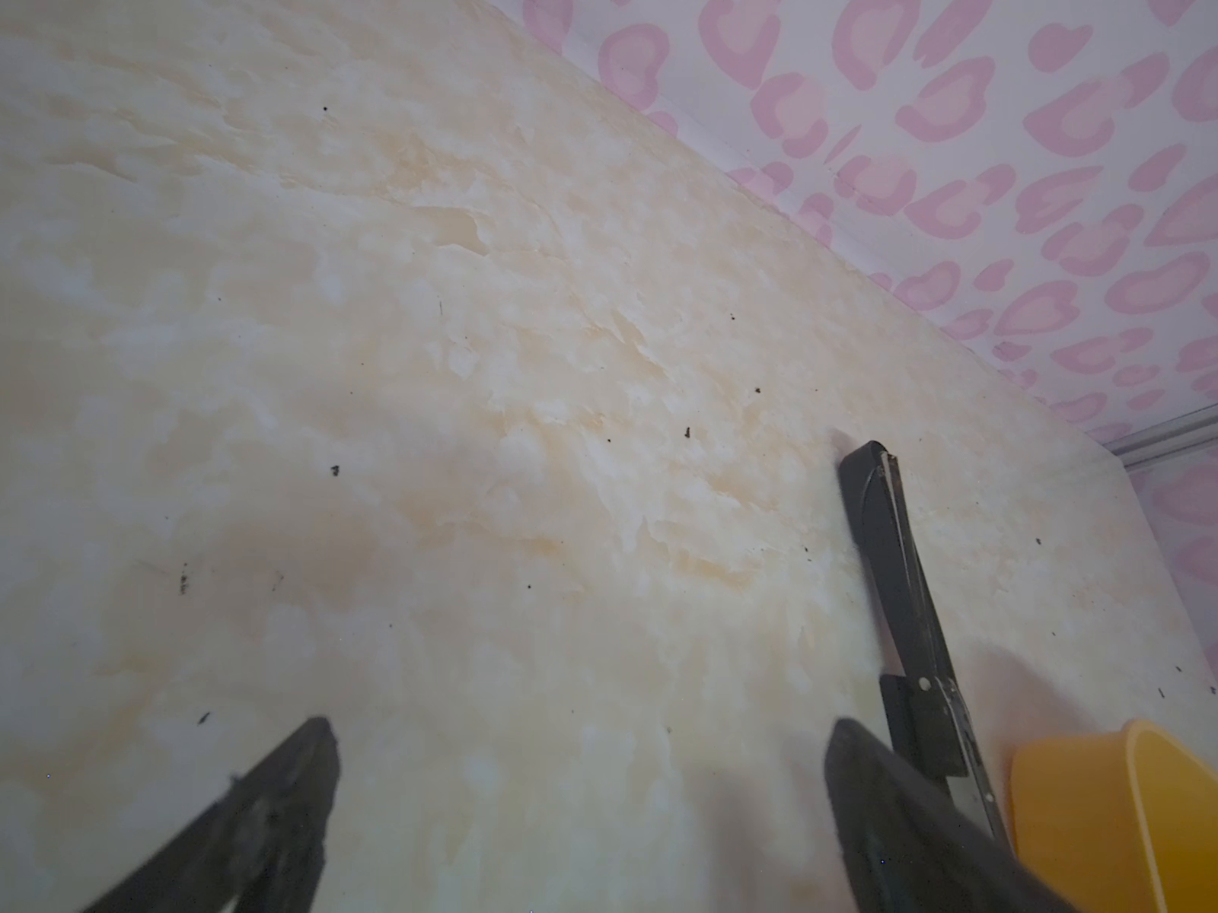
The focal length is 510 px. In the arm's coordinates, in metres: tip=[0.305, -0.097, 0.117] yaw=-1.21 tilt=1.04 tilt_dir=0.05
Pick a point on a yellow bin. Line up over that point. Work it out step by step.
Yellow bin: at (1136, 828)
Spot straight below the gripper: (423, 753)
Offset right in the image ~ 0.334 m
Offset up in the image ~ -0.033 m
Image right, in the arm's axes = (cos(yaw), sin(yaw)) = (cos(-1.21), sin(-1.21)) = (0.353, -0.936)
Image up, in the arm's axes = (-sin(yaw), cos(yaw)) = (0.936, 0.353)
Move = offset right * image right + offset up * image up = 0.334 * (0.353, -0.936) + (-0.033) * (0.936, 0.353) = (0.087, -0.324) m
New position = tip + move = (0.305, -0.097) + (0.087, -0.324) = (0.392, -0.421) m
Distance to move = sqrt(0.087**2 + (-0.324)**2) = 0.335 m
Lined up to begin with (within 0.02 m)? 0.335 >= 0.02, so no
